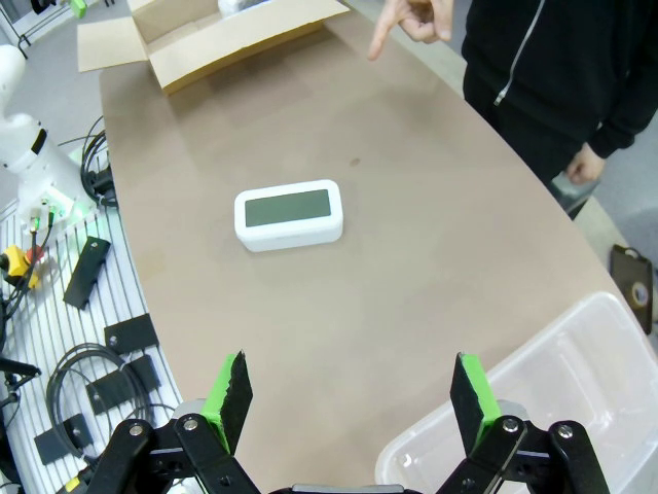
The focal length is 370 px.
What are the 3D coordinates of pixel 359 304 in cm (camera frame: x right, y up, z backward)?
(4.3, -4.9, -40.6)

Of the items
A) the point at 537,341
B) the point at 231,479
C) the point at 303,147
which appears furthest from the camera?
the point at 303,147

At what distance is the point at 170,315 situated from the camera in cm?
43.1

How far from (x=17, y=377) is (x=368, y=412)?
644mm

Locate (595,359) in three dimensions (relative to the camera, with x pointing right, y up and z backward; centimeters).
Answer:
(31.7, -11.5, -33.8)

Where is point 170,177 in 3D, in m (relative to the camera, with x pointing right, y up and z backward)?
(-0.222, 0.121, -0.518)

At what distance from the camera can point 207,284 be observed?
441 millimetres

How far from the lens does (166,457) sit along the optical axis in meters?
0.088

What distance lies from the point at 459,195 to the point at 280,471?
0.382m

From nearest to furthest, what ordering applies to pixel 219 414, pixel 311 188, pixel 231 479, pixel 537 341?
pixel 231 479, pixel 219 414, pixel 537 341, pixel 311 188

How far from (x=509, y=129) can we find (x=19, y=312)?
3.374ft

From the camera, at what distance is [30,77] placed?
2041mm

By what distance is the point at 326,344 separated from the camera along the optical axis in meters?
0.393

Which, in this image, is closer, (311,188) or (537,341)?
(537,341)

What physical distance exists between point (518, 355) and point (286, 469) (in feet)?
0.859

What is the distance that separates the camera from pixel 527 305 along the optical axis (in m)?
0.375

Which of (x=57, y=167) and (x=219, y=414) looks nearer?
(x=219, y=414)

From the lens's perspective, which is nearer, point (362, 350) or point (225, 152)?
point (362, 350)

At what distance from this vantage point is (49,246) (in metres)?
0.649

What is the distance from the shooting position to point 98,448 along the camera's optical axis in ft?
1.579

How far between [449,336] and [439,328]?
0.045ft

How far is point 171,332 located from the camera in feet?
1.383

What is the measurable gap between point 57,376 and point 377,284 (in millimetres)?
558
